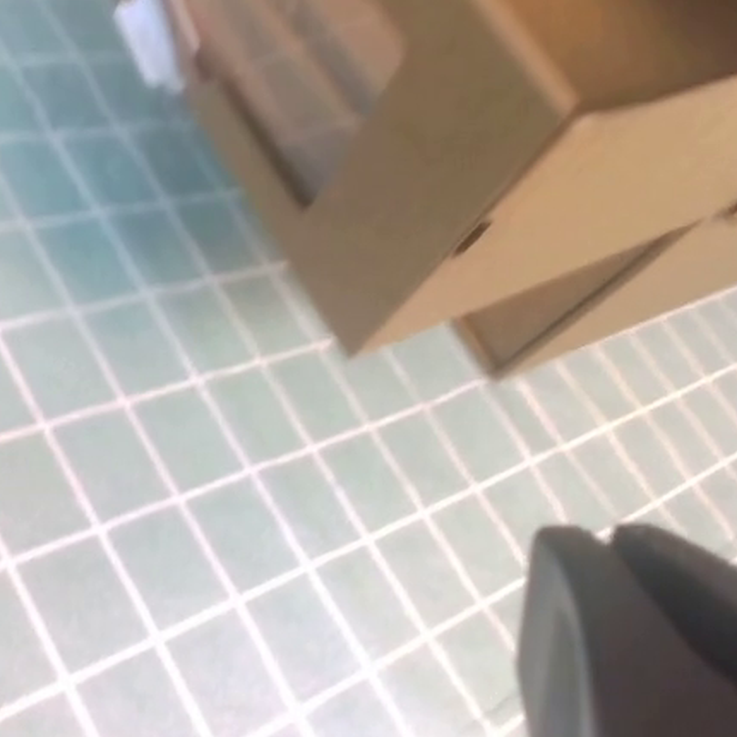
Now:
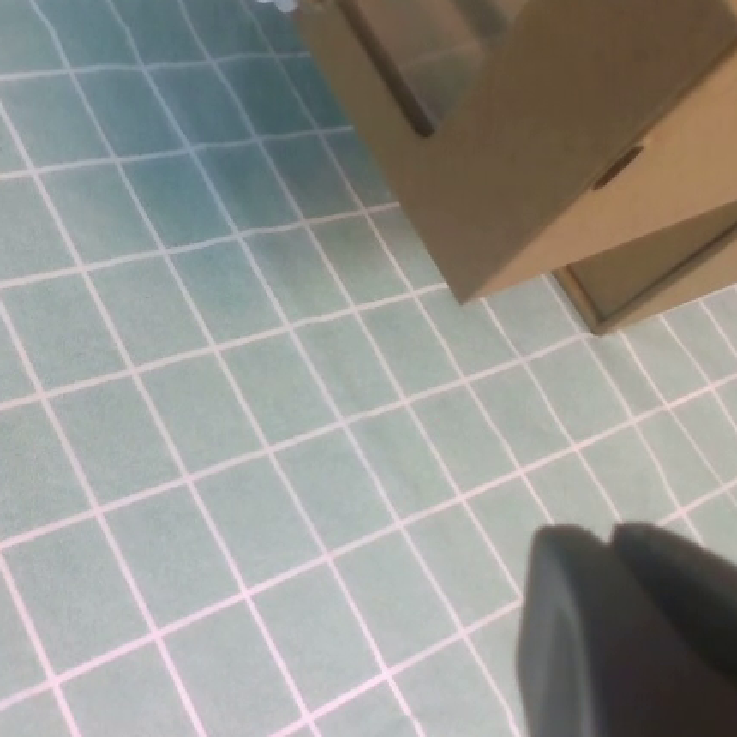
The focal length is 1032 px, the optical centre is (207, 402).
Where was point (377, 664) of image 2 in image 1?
[286, 703]
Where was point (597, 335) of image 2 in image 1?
[494, 380]
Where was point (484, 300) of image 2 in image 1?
[385, 350]
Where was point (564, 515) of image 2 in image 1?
[468, 552]
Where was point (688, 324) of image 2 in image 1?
[583, 368]
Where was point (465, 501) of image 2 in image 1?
[371, 542]
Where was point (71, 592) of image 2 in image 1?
out of view
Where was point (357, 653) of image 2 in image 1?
[266, 694]
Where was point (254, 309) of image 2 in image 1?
[162, 363]
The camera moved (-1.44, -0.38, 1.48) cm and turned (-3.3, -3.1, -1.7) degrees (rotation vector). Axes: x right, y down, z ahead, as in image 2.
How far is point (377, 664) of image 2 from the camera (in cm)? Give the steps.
Same point in image 1: (286, 703)
Lens distortion: small
Without the rotation = (286, 703) rotated by (3.3, 3.1, 1.7) degrees = (333, 644)
Shift in x = 333 - 377 = -44 px
Pixels from centre = 333 - 207 = 126 px
Depth = (focal length * move right - pixels from centre * move ahead) / shift = (1032 * (-1.44) - 126 * 1.48) / (-44) = (-1486.08 - 186.48) / (-44) = -1672.56 / (-44) = 38.0 cm
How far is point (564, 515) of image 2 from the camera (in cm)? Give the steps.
Same point in image 1: (468, 552)
Lens distortion: small
Without the rotation = (468, 552) rotated by (3.3, 3.1, 1.7) degrees = (522, 502)
Shift in x = 522 - 564 = -42 px
Pixels from centre = 522 - 207 = 315 px
Depth = (focal length * move right - pixels from centre * move ahead) / shift = (1032 * (-1.44) - 315 * 1.48) / (-42) = (-1486.08 - 466.2) / (-42) = -1952.28 / (-42) = 46.5 cm
